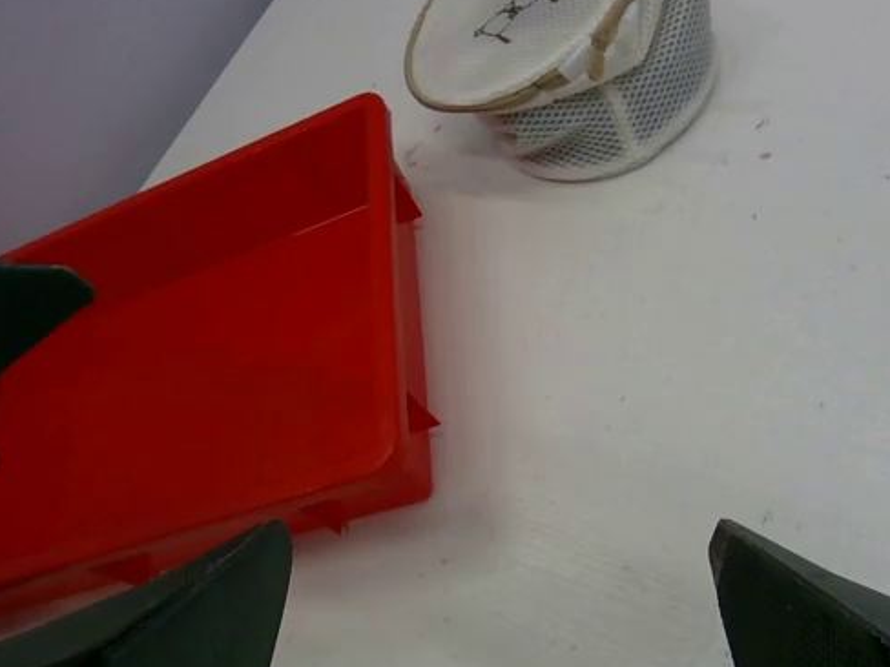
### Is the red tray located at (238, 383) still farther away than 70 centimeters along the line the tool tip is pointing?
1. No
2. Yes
1. No

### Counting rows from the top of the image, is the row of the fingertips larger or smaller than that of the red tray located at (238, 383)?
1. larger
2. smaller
1. larger

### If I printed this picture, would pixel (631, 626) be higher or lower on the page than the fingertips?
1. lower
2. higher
1. lower

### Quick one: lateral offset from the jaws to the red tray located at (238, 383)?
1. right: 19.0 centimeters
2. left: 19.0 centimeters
2. left: 19.0 centimeters

